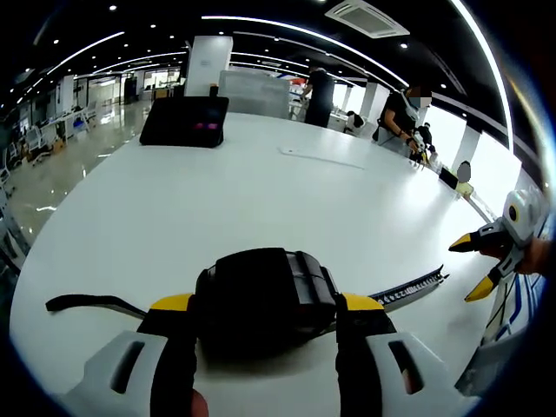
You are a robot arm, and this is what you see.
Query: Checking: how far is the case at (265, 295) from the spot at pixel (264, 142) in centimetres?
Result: approximately 50.1 cm
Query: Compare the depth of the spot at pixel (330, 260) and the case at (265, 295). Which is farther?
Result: the spot at pixel (330, 260)
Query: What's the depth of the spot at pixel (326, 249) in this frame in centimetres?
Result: approximately 21.7 cm
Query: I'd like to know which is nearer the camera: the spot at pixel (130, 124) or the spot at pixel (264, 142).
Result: the spot at pixel (264, 142)
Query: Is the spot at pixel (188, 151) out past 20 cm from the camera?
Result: yep
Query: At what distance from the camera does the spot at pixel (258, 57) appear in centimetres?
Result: approximately 462.8 cm
